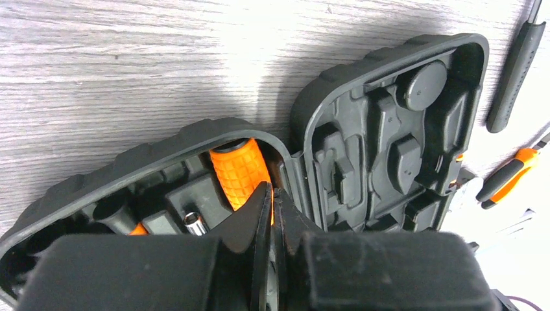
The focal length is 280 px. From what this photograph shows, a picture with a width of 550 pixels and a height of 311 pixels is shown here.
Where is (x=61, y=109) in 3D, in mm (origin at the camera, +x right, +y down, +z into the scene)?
(-92, -20, 120)

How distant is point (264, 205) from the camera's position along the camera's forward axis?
4.44 inches

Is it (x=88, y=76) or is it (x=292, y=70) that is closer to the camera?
(x=88, y=76)

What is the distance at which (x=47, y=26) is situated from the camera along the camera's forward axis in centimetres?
10.4

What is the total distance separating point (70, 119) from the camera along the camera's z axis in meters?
0.123

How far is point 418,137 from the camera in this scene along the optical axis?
22.9cm

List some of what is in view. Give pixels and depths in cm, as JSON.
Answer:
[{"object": "orange ribbed handle", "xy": [239, 170], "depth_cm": 13.6}]

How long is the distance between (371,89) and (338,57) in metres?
0.035

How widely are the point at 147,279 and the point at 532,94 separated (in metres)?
0.412

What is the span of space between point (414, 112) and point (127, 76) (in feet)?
0.632

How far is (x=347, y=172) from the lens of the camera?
0.636 ft

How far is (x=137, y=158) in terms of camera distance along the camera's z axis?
0.401ft

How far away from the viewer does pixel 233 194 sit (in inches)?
5.69

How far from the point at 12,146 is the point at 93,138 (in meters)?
0.030

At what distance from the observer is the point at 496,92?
0.883 feet

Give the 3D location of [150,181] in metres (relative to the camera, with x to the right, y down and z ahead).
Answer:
(-0.064, 0.013, 0.144)

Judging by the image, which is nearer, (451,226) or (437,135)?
(437,135)

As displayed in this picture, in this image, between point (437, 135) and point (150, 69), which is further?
point (437, 135)
